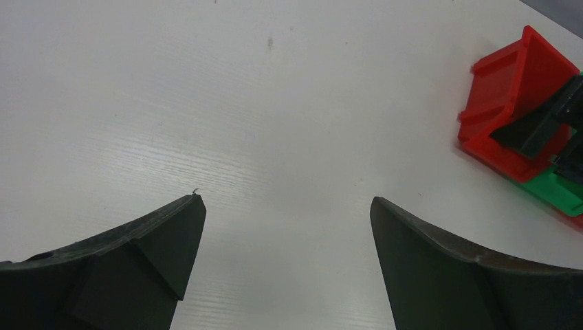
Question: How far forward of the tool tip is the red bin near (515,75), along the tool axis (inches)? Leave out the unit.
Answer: 10.1

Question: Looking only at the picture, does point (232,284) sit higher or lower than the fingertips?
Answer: Lower.

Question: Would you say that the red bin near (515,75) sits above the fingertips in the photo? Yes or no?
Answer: Yes.

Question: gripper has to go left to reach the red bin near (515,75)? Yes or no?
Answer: No.

